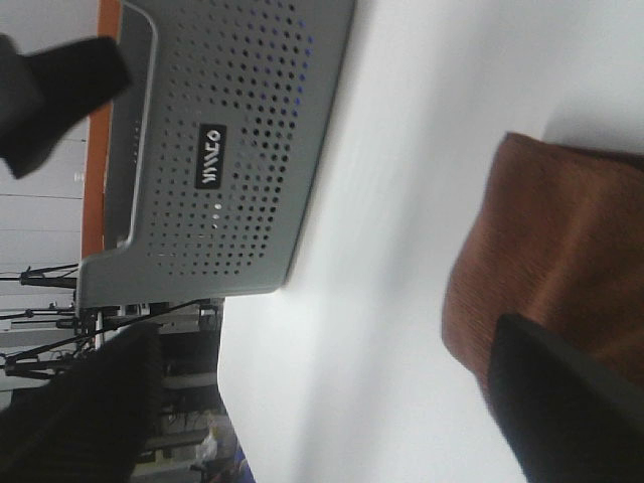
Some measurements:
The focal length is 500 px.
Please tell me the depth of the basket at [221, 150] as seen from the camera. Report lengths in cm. roughly 37.9 cm
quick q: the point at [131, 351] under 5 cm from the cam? no
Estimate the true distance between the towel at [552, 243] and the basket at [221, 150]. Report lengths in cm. roughly 26.2 cm
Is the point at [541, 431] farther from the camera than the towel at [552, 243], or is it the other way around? the towel at [552, 243]
